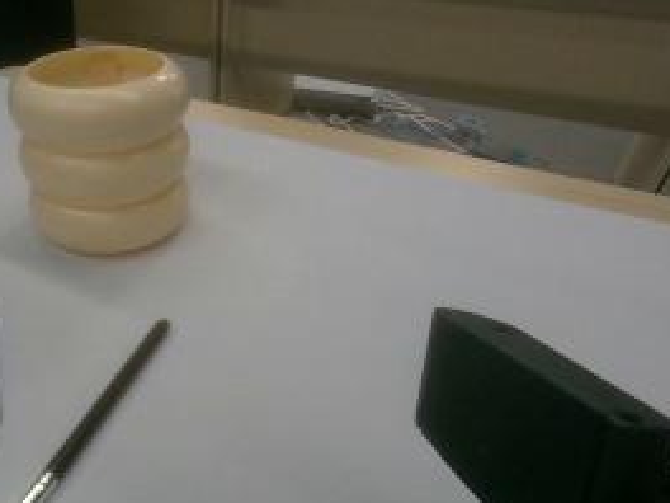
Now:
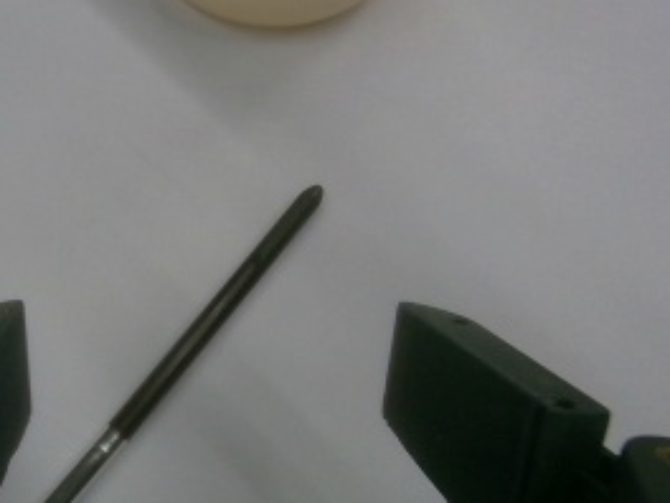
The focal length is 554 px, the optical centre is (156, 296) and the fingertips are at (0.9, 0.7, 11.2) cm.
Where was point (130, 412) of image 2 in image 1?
[62, 454]
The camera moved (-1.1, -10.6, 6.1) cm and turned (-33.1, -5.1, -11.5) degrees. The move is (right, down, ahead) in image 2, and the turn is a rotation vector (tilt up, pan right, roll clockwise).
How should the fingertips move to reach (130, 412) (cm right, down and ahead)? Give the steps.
Same point in image 1: (62, 454)
Lens distortion: small
With the camera's turn undone = (62, 454) rotated by (33.1, 5.1, 11.5) degrees = (116, 109)
Disparity in y = 109 - 412 = -303 px
Pixels from centre = 109 - 296 = -187 px
Depth = (focal length * move down - pixels from centre * move ahead) / disparity = (554 * (-10.6) - (-187) * 6.1) / (-303) = (-5872.4 - (-1140.7)) / (-303) = -4731.7 / (-303) = 15.6 cm
Right of the camera = (x - centre x) * depth / focal length = (130 - 156) * 15.6 / 554 = -0.7 cm
Down from the camera = (y - centre y) * depth / focal length = (412 - 296) * 15.6 / 554 = 3.3 cm
From the fingertips = (right, down, depth) - fingertips = (-0.7, 3.3, 15.6) - (0.9, 0.7, 11.2) = (-1.6, 2.6, 4.4) cm
If I closed now, would that point be between the fingertips? no
